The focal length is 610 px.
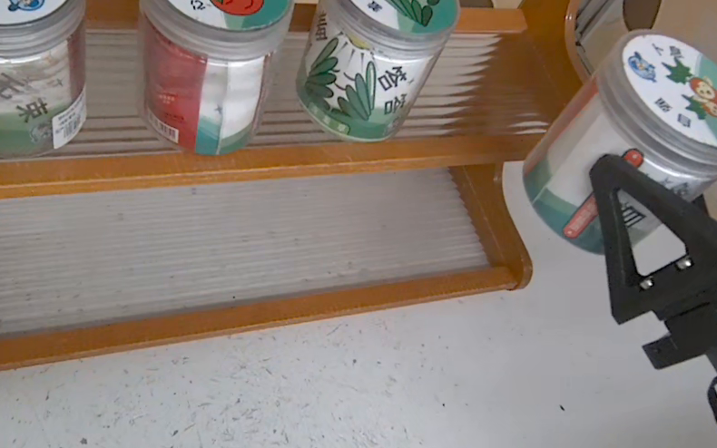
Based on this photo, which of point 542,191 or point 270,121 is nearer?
point 542,191

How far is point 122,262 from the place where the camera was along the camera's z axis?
0.482m

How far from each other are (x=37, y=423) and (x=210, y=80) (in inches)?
10.19

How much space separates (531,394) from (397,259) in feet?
0.542

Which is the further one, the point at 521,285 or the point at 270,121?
the point at 521,285

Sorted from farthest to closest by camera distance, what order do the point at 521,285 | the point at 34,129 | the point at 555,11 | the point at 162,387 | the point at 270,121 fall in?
the point at 521,285 > the point at 555,11 > the point at 162,387 > the point at 270,121 > the point at 34,129

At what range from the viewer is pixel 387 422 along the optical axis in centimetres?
49.6

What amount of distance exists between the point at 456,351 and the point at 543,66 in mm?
241

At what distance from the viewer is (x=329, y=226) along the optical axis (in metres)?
0.579

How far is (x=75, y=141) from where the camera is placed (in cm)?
34.4

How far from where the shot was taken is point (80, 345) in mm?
414

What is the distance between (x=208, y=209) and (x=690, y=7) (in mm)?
666

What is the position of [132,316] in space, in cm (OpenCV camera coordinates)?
(-18.1, 7.0, 46.2)

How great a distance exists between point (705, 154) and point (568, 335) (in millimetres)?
323

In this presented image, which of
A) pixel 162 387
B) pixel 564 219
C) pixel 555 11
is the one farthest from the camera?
pixel 555 11

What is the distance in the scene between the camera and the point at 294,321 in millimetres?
500

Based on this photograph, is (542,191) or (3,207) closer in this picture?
(542,191)

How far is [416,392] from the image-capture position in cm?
52.0

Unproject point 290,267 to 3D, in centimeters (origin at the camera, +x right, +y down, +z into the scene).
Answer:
(-6.3, 3.8, 54.0)

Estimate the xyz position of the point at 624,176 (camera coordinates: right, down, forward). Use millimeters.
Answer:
(130, -20, 327)

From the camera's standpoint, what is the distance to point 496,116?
0.505m

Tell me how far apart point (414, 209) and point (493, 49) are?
0.159 m

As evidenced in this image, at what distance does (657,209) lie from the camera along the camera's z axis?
31.6cm
